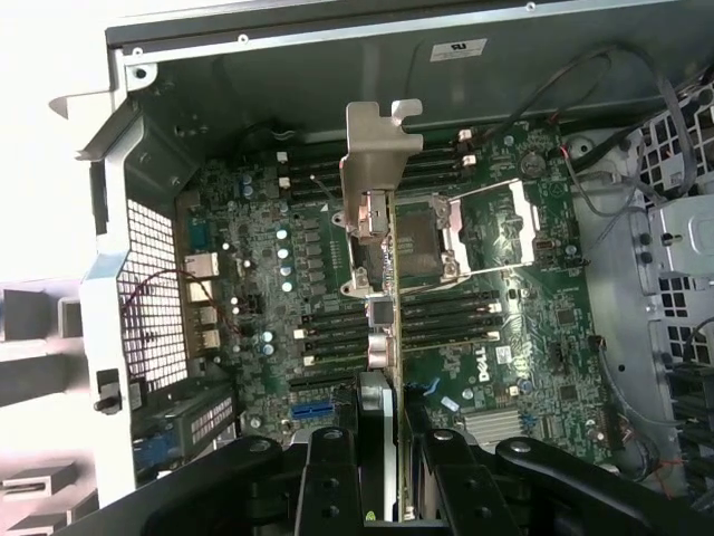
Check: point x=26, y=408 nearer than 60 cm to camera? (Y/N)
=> Y
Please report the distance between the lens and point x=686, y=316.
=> Approx. 32.8 cm
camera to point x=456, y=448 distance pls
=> Approx. 10.2 cm
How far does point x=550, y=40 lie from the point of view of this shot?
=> Approx. 24.2 cm
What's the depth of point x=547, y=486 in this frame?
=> Approx. 9.2 cm
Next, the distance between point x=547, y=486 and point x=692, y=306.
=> Approx. 31.2 cm
